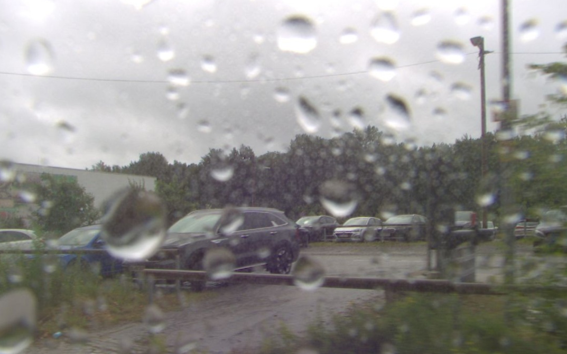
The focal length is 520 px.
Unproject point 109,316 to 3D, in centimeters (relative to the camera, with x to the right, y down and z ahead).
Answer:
(-268, 206, 768)

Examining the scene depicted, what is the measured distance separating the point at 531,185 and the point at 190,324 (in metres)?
4.94

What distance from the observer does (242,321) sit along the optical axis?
7.36 m

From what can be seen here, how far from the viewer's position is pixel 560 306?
3962mm

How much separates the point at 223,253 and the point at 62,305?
386 cm

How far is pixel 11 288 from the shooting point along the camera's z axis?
805 cm

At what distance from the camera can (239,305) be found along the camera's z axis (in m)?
8.66

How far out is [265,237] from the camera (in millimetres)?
12225

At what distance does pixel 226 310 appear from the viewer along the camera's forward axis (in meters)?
8.31

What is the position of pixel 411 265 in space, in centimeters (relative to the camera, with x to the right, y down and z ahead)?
(361, 243, 1461)

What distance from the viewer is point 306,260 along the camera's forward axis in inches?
697

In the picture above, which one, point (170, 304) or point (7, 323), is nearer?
point (7, 323)

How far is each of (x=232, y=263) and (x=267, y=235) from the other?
1.41m

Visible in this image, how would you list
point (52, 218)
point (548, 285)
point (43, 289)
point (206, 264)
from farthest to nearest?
point (52, 218) → point (206, 264) → point (43, 289) → point (548, 285)

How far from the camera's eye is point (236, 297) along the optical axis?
983cm

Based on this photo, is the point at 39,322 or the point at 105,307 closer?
the point at 39,322

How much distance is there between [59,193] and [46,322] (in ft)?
79.8

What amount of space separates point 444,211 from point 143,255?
5.53 m

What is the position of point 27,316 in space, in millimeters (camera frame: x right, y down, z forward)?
(-3885, 2024, 7560)

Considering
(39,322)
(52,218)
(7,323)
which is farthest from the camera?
(52,218)

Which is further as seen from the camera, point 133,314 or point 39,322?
point 133,314

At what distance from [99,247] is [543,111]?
1089 cm

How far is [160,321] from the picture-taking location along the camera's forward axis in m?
7.71
